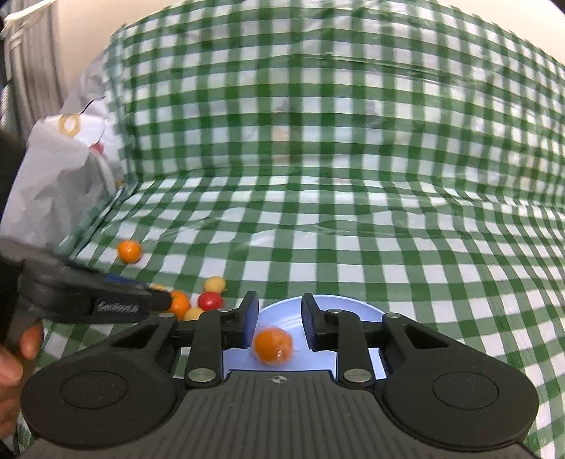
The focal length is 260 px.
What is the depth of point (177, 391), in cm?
5.0
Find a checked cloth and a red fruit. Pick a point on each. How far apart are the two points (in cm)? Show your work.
Checked cloth: at (377, 153), depth ≈ 48.2 cm
Red fruit: at (210, 300), depth ≈ 28.3 cm
Gap across the image ≈ 35.9 cm
Depth gap = 48.2 - 28.3 = 19.9 cm
Straight-line distance = √(gap across the image² + depth gap²) = √(35.9² + 19.9²) = 41.0 cm
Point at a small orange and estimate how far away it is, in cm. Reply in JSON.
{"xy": [130, 250], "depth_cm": 33.6}
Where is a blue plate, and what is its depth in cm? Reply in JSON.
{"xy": [283, 314], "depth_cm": 26.9}
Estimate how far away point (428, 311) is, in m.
0.273
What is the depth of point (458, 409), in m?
0.038
